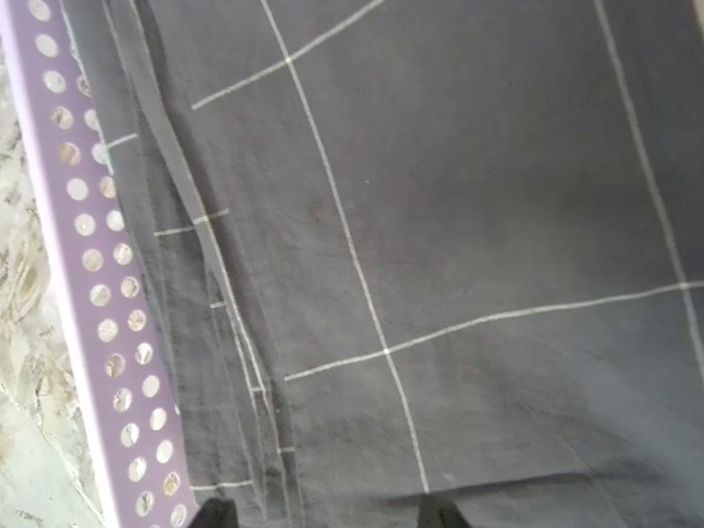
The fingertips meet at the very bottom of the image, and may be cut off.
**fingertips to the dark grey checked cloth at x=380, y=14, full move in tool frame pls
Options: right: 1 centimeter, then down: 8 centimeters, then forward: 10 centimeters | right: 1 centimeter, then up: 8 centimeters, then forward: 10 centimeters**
right: 1 centimeter, then up: 8 centimeters, then forward: 10 centimeters

